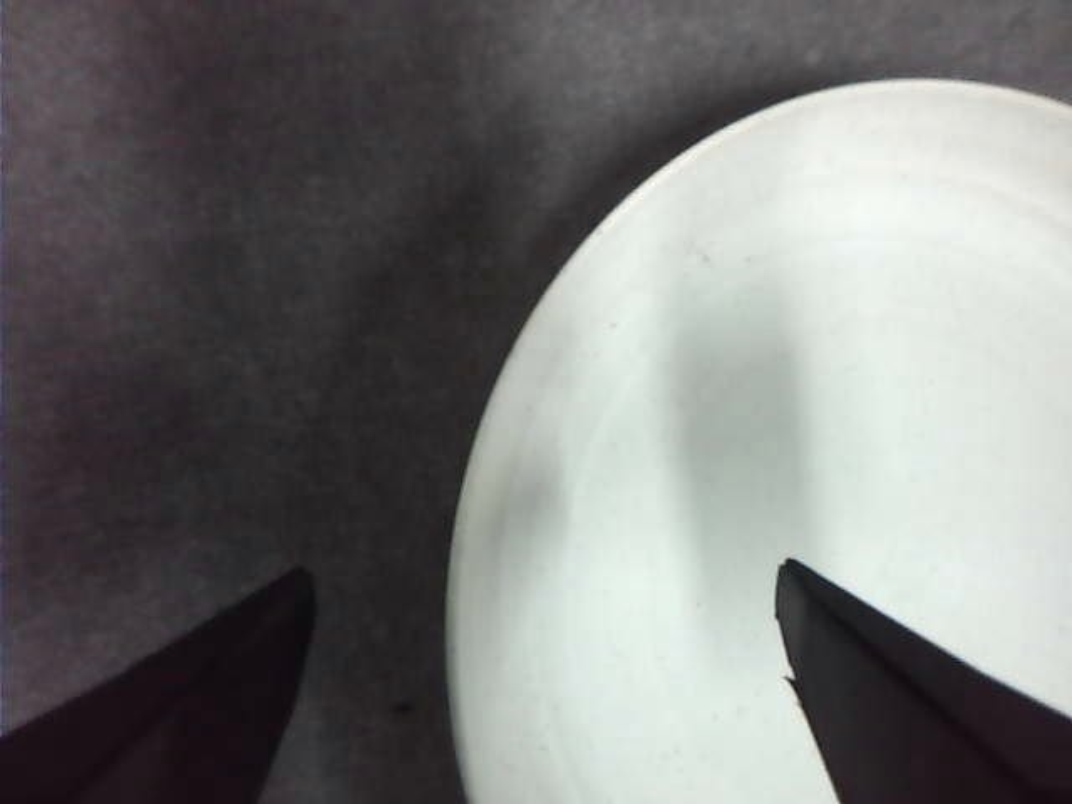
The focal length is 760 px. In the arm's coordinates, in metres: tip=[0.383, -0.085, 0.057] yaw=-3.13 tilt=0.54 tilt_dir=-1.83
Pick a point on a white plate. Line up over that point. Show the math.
White plate: pixel (801, 355)
Where the gripper would land: (539, 578)
Error right in the picture ≈ 0.059 m
Error up in the picture ≈ 0.045 m
Picture right, in the arm's axes = (cos(yaw), sin(yaw)) = (cos(-3.13), sin(-3.13)) = (-1.000, -0.012)
Picture up, in the arm's axes = (-sin(yaw), cos(yaw)) = (0.012, -1.000)
Move = error right × picture right + error up × picture up = 0.059 × (-1.000, -0.012) + 0.045 × (0.012, -1.000) = (-0.058, -0.046) m
Goal = tip + move = (0.383, -0.085) + (-0.058, -0.046) = (0.325, -0.131) m
Distance to move = √((-0.058)² + (-0.046)²) = 0.074 m
Lined up to begin with (within 0.02 m)? 0.074 ≥ 0.02, so no
